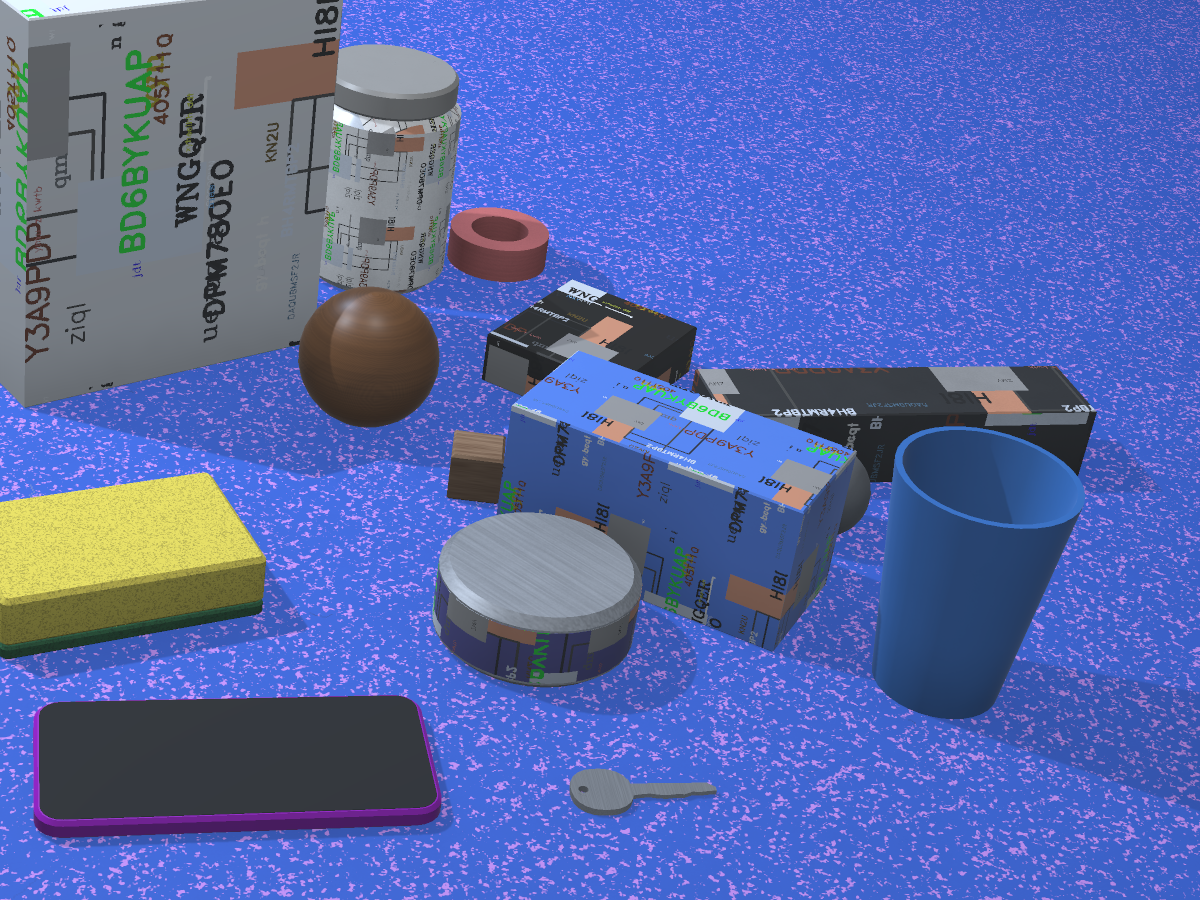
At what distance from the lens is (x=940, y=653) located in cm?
89.7

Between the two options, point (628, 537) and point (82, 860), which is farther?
point (628, 537)

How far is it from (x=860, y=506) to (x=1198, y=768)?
0.19 metres

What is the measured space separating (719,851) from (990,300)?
0.54 meters

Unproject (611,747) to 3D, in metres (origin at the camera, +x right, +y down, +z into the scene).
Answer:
(0.005, 0.117, 0.869)

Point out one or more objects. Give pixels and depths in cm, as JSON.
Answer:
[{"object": "box", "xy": [588, 332], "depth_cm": 111.0}, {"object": "block", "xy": [476, 467], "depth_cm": 99.9}]

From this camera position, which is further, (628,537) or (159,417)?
(159,417)

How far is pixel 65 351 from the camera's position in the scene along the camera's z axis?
1022 millimetres

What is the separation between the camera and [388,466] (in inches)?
40.37

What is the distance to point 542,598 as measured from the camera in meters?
0.89

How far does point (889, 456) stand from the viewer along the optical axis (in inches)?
42.11

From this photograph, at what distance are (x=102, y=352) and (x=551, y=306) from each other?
0.758 ft

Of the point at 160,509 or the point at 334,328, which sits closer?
the point at 160,509

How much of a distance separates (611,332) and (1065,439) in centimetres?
23.3

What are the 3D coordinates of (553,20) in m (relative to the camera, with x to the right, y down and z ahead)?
(-0.033, -0.308, 1.578)

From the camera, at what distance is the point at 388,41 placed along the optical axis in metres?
1.50

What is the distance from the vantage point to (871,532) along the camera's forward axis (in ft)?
3.40

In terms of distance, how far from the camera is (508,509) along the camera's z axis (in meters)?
0.97
